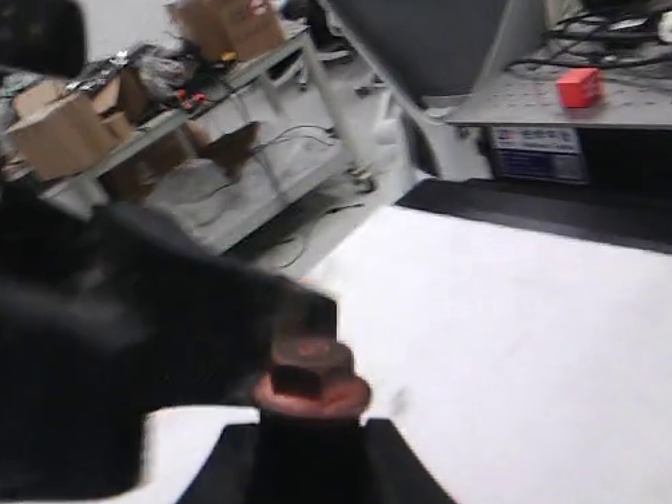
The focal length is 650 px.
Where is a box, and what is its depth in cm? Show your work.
Position in the image: (64, 139)
Edge pixels: (26, 161), (99, 118)
Span in pixels = sqrt((99 - 26)^2 + (161 - 118)^2) = 85 px
Physical span: about 25.8 cm
Distance = focal length * physical span / span in pixels = 650 * 25.8 / 85 = 197.3 cm
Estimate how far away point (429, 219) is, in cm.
75.2
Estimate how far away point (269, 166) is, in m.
2.68
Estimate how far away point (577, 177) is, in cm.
67.0
